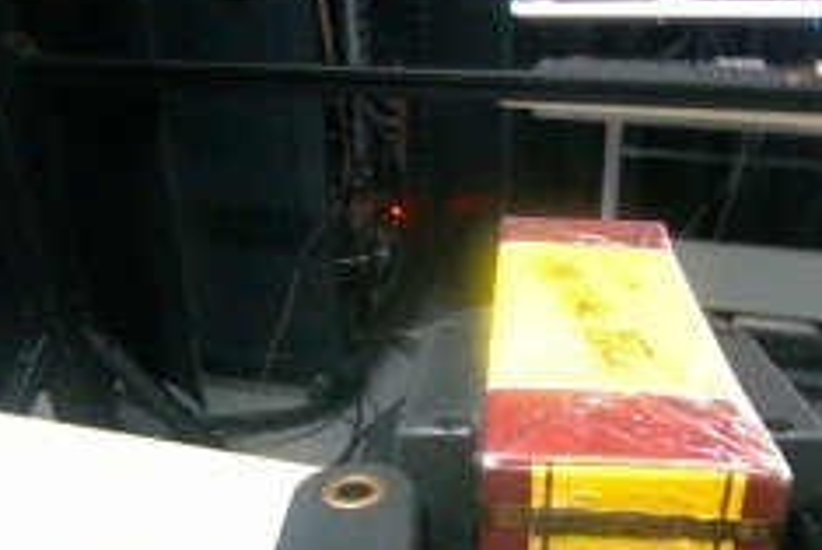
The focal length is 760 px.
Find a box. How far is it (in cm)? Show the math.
Location: (627, 499)
Endpoints: (480, 488), (788, 488)
Apparent size = 788 - 480 = 308 px
Real size ~ 2.8 cm
Depth = focal length * real size / apparent size = 760 * 2.8 / 308 = 6.9 cm
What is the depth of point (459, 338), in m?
0.098
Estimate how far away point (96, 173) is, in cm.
140.8
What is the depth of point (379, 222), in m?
2.011
